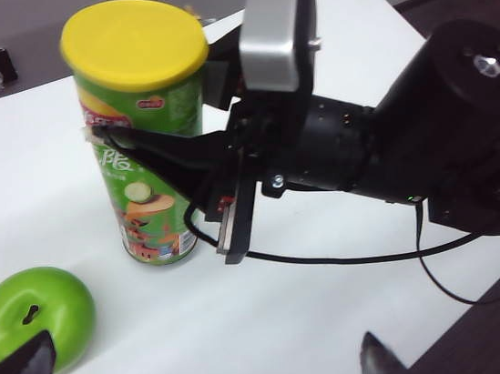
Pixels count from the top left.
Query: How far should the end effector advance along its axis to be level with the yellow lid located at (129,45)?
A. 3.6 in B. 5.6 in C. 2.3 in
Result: B
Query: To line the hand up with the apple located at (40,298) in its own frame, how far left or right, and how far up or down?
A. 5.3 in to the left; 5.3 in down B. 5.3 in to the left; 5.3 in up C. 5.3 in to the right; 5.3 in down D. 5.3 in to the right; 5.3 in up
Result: A
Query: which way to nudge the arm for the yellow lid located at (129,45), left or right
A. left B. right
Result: A
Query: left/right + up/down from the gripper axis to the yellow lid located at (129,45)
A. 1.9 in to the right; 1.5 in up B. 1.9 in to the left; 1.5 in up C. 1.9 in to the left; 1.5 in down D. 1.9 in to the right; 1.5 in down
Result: B
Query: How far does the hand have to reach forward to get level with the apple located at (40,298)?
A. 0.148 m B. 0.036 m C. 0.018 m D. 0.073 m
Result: A
